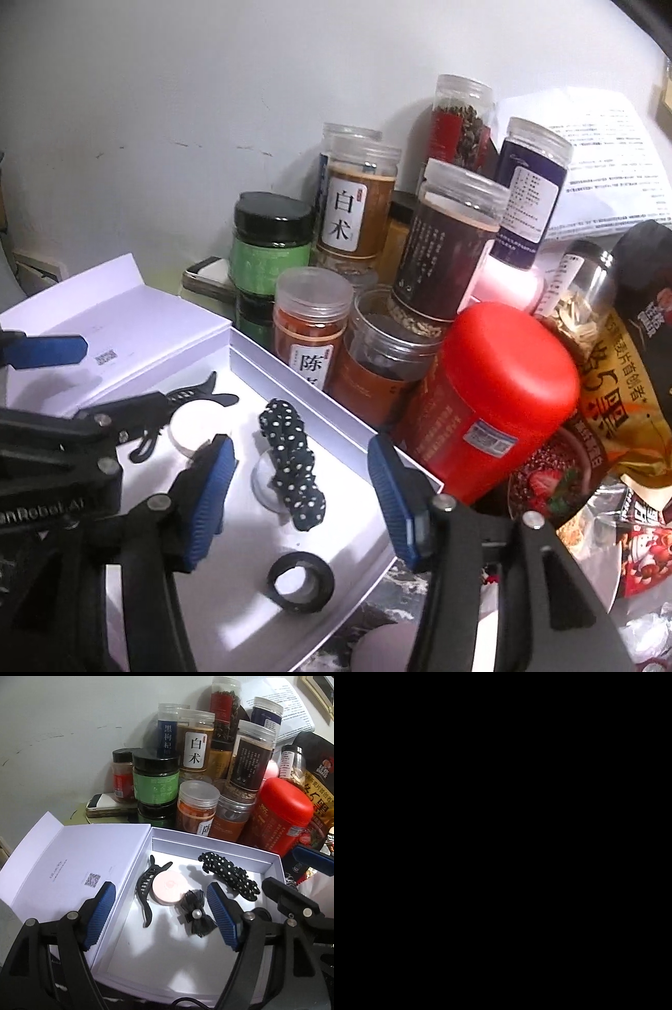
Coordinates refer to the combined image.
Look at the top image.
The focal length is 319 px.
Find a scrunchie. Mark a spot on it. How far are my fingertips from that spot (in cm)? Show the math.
Where the fingertips would meet: at (302, 445), depth: about 12.9 cm
Scrunchie: at (290, 461), depth: about 19.0 cm
Forward = object depth - fingertip depth = 19.0 - 12.9 = 6.1 cm
Right of the fingertips: about -0.6 cm
Down from the fingertips: about 2.7 cm
Total distance = sqrt(forward^2 + right^2 + down^2) = sqrt(6.1^2 + (-0.6)^2 + 2.7^2) = 6.7 cm
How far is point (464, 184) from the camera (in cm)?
14.9
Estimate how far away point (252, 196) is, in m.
0.320
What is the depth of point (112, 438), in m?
0.100
